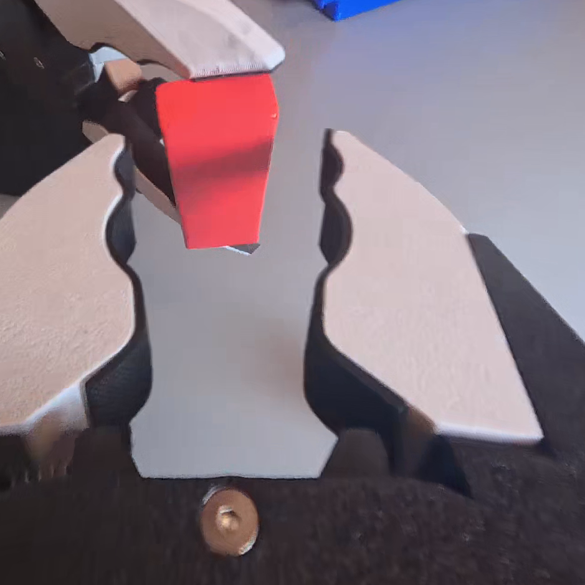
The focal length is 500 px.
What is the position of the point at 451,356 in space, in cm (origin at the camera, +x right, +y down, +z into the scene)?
(2.1, 0.7, 7.8)

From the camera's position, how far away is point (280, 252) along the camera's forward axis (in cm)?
30.8

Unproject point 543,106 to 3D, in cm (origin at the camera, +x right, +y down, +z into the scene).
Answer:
(17.3, -13.3, 35.1)

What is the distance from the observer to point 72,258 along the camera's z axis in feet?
0.27

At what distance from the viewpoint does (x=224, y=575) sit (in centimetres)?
5.3

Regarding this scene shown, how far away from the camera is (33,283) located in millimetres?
79

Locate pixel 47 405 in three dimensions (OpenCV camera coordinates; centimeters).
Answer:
(-3.2, 1.4, 6.6)

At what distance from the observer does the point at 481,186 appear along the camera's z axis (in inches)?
12.97

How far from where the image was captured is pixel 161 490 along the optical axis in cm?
5.7

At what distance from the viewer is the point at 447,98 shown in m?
0.35

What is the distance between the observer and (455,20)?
0.38 metres

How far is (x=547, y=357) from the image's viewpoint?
0.08 metres
